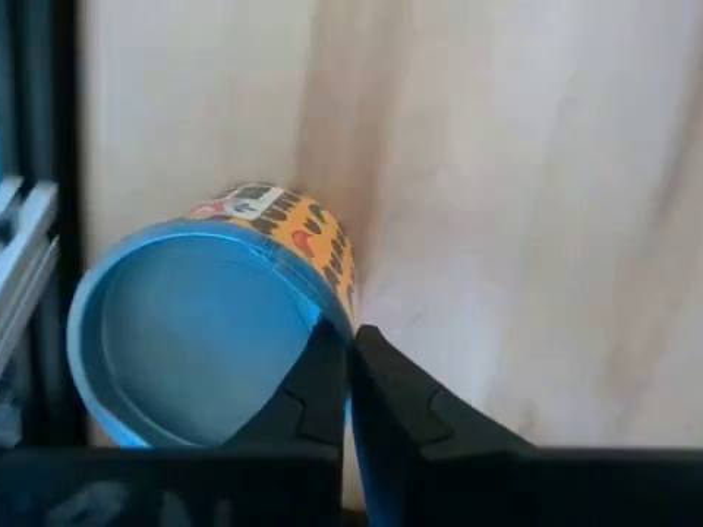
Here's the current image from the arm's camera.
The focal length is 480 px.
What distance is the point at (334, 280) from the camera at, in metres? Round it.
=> 0.10 m
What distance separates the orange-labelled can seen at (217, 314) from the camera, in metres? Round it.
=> 0.12 m
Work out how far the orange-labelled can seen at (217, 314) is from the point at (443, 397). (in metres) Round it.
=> 0.07 m
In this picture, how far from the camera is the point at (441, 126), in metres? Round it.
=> 0.14 m
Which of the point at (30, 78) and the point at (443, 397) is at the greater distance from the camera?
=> The point at (30, 78)
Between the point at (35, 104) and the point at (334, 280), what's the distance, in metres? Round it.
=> 0.12 m
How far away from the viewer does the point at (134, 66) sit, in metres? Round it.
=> 0.14 m
